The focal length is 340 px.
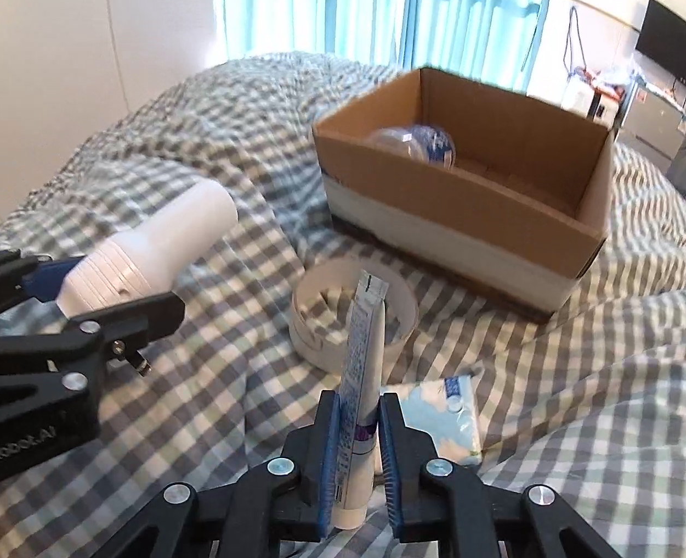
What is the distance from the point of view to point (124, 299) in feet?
0.380

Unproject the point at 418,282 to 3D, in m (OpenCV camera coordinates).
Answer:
(0.060, 0.002, 0.266)

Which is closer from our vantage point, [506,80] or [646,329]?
[646,329]

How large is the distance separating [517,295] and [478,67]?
91.97 inches

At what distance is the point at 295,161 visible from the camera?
359 mm

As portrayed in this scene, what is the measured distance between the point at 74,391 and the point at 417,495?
9.0 centimetres

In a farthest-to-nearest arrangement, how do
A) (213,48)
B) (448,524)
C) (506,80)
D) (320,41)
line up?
1. (506,80)
2. (320,41)
3. (213,48)
4. (448,524)

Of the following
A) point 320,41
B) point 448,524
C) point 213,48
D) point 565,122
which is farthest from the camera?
point 320,41

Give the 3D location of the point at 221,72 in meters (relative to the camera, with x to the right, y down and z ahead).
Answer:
(-0.207, -0.354, 0.469)

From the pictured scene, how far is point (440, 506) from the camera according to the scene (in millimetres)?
63

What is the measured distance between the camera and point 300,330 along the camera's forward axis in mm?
202

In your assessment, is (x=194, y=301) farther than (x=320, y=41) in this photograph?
No

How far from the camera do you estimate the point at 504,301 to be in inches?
9.63

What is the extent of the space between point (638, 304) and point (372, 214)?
242mm

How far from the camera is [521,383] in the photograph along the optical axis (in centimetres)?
19.9

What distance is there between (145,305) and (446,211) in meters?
0.184

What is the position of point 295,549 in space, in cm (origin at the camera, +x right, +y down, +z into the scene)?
(-2.7, 13.9, 13.4)

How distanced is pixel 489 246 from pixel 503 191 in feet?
0.150

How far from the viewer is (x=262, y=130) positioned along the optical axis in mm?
331

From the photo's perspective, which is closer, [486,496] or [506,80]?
[486,496]

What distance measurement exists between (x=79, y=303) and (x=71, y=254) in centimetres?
9.8

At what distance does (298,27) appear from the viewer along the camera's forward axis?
43.56 inches

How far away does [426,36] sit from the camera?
1.837 metres
